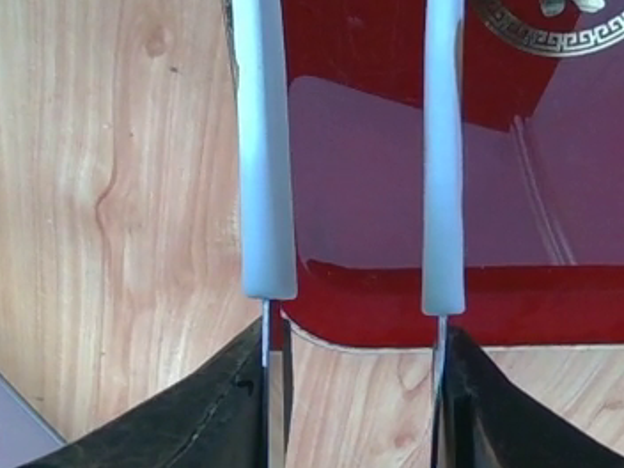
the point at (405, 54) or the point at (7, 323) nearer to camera point at (405, 54)
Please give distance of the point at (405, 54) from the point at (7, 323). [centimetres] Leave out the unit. 16.8
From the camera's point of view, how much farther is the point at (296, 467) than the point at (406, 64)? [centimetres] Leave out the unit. 11.8
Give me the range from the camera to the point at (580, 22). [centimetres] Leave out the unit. 18.9
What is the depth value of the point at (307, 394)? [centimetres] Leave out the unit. 28.9
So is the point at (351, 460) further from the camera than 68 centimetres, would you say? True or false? false
